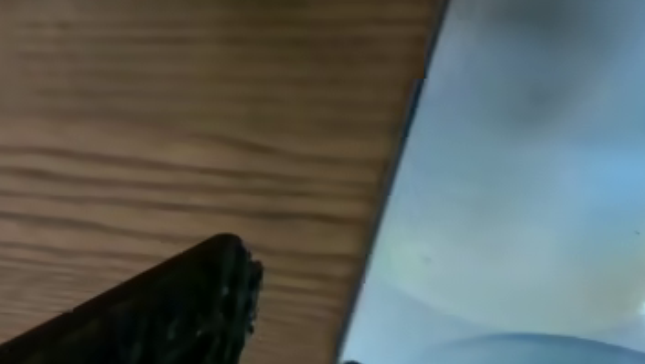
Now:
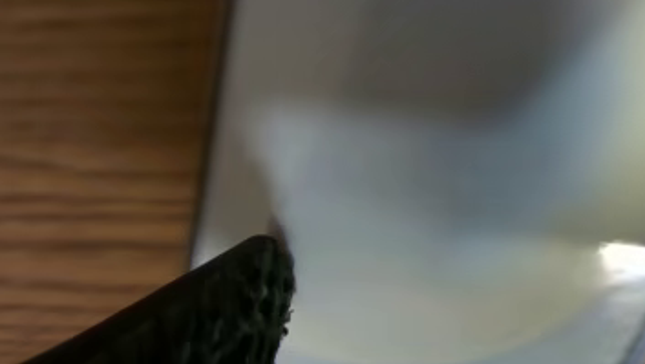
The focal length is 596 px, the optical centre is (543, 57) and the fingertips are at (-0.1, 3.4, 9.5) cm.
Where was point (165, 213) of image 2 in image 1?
[350, 193]
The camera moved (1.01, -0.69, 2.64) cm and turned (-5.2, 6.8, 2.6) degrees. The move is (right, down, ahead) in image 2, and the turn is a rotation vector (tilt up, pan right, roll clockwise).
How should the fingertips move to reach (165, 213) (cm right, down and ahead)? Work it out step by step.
Match in image 1: (350, 193)
Lens distortion: small
With the camera's turn undone = (350, 193) rotated by (5.2, -6.8, -2.6) degrees = (278, 152)
Shift in x = 278 − 165 = 113 px
Pixels from centre = 278 − 543 = -265 px
Depth = (focal length × move right − pixels from centre × move ahead) ÷ shift = (596 × 1.01 − (-265) × 2.64) ÷ 113 = (601.96 − (-699.6)) ÷ 113 = 1301.56 ÷ 113 = 11.5 cm
Right of the camera = (x − centre x) × depth ÷ focal length = (165 − 543) × 11.5 ÷ 596 = -7.3 cm
Down from the camera = (y − centre y) × depth ÷ focal length = (213 − 57) × 11.5 ÷ 596 = 3.0 cm
From the fingertips = (right, down, depth) − fingertips = (-7.3, 3.0, 11.5) − (-0.1, 3.4, 9.5) = (-7.2, -0.4, 2.0) cm
Between the fingers? no
